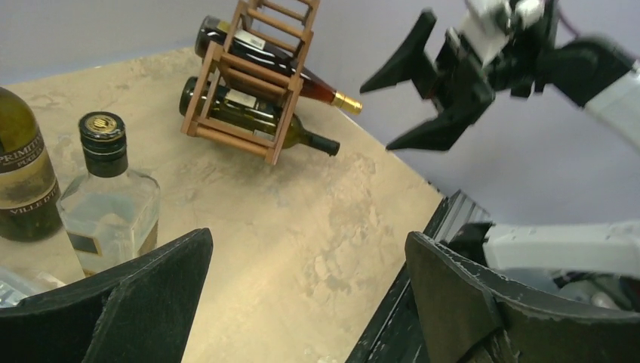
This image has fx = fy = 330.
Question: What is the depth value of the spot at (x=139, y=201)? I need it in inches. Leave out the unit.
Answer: 11.7

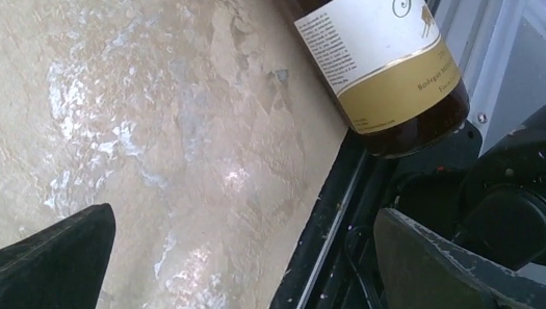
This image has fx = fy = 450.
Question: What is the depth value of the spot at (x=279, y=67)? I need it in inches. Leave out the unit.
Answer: 11.7

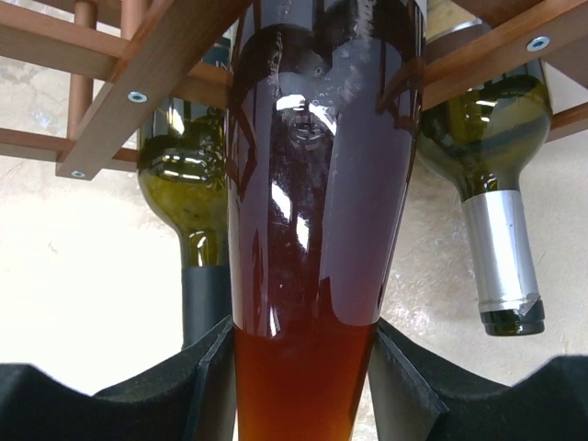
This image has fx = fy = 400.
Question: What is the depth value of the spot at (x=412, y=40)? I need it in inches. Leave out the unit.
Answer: 4.5

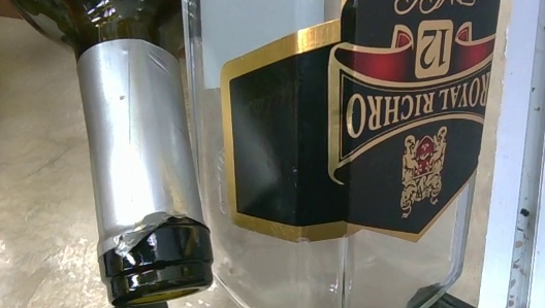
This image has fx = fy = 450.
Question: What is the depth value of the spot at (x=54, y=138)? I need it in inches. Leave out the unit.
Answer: 9.4

